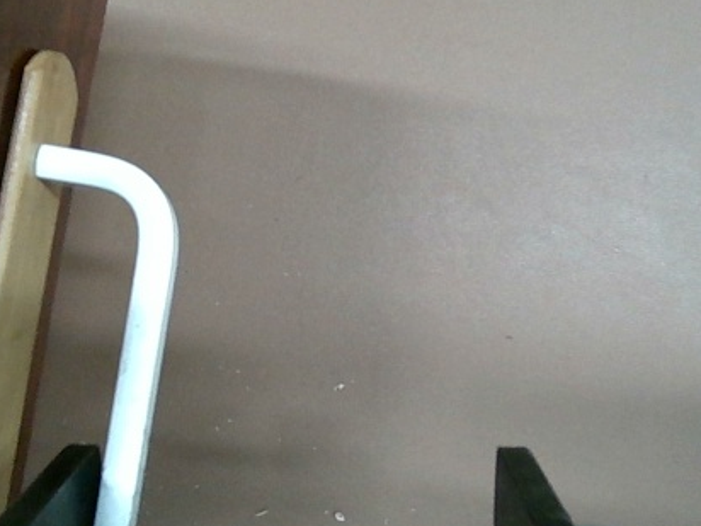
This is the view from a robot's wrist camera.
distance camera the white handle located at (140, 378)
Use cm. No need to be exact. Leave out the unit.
14
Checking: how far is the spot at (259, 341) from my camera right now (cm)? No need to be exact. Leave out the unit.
28
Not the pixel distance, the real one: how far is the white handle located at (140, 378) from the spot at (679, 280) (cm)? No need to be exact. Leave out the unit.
25
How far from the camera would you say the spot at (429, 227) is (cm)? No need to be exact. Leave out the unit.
29
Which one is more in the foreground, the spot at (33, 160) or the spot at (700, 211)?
spot at (33, 160)
